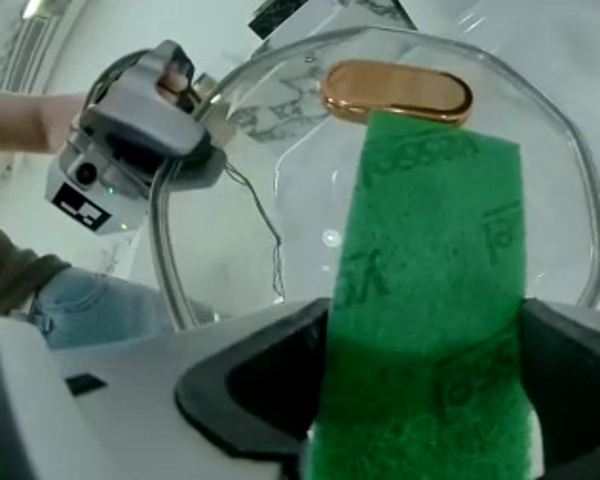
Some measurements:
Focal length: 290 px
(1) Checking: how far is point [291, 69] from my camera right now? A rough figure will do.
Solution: ~57 cm
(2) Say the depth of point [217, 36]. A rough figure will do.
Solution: ~315 cm
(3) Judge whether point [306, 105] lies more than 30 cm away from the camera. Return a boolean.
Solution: True
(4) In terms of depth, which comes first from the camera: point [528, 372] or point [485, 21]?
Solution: Point [528, 372]
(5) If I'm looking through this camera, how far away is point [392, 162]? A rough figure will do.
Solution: ~10 cm
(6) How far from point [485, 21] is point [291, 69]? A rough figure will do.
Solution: ~45 cm
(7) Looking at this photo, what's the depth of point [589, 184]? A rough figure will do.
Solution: ~14 cm
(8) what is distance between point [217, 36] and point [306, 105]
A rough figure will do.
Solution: ~344 cm
